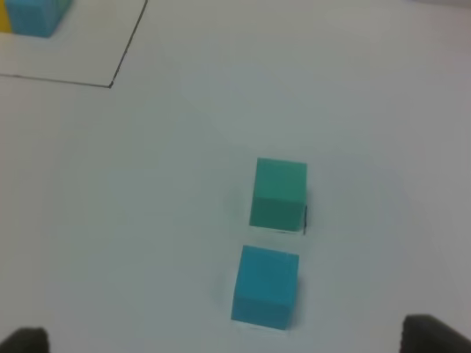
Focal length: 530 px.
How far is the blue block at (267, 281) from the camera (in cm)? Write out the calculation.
Physical size ≈ 5.3 cm
Edges: (259, 325), (273, 251)
Size in pixels = √((273 - 259)² + (325 - 251)²) = 75 px
Distance = focal length · physical size / size in pixels = 530 · 5.3 / 75 = 37.5 cm
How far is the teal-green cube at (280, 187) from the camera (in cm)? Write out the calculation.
Physical size ≈ 5.4 cm
Edges: (276, 228), (284, 161)
Size in pixels = √((284 - 276)² + (228 - 161)²) = 67 px
Distance = focal length · physical size / size in pixels = 530 · 5.4 / 67 = 42.7 cm
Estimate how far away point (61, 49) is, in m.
0.572
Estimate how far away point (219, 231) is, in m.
0.430
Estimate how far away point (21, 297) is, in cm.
38.7
